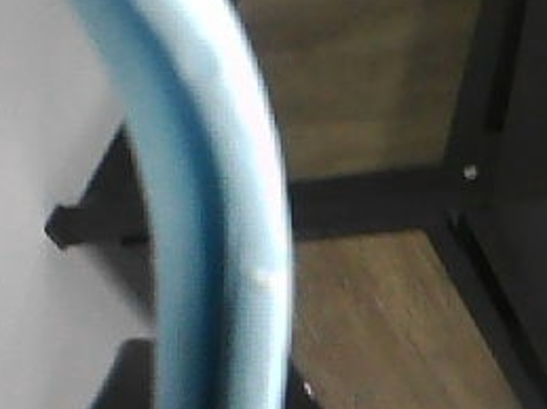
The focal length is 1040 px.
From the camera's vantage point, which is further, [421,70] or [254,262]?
[421,70]

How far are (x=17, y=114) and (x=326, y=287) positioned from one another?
487mm

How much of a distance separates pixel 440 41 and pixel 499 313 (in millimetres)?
364

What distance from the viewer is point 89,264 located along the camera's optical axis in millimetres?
1531

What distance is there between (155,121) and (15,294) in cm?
136.0

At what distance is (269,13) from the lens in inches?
64.94

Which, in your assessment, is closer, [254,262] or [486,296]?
[254,262]

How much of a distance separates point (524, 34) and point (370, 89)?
9.04 inches

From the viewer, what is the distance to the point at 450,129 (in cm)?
125.6

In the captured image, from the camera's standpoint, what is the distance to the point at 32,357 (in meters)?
1.41

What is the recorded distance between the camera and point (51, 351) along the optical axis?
4.750 ft

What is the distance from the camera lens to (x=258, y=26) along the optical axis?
164.2 centimetres

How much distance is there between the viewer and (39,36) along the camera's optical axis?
1.48m

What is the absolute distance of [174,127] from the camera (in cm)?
8.3

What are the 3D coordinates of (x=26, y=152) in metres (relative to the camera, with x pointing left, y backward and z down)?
(0.345, -1.434, -0.072)

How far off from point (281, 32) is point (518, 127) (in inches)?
21.57

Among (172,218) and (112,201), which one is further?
(112,201)

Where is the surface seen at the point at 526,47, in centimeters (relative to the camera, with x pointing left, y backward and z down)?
(-29.0, -121.6, -18.2)

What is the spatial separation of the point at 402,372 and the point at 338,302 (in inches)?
6.22

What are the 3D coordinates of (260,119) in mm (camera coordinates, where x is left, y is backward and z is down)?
(1, -84, -7)

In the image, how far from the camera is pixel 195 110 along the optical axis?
82 millimetres
